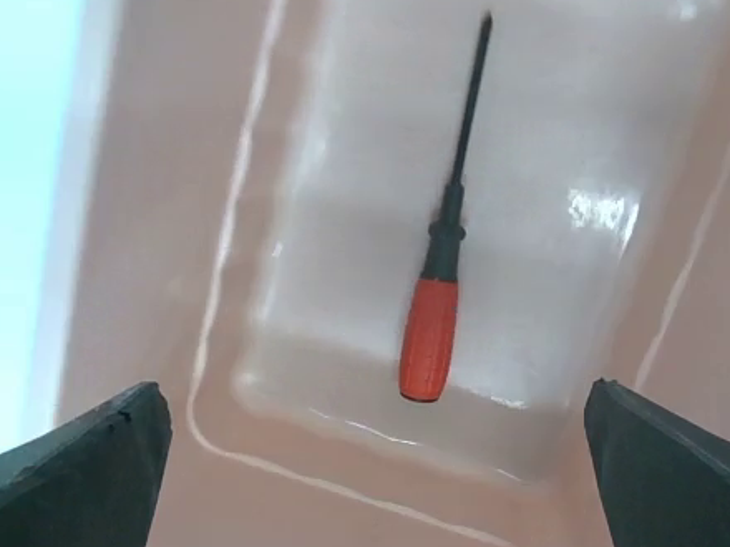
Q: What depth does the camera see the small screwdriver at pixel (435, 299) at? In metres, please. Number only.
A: 0.32
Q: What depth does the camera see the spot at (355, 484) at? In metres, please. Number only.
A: 0.32
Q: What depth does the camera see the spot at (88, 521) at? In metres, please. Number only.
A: 0.11
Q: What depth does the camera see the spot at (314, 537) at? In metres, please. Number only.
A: 0.28
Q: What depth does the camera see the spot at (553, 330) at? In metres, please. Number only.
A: 0.32
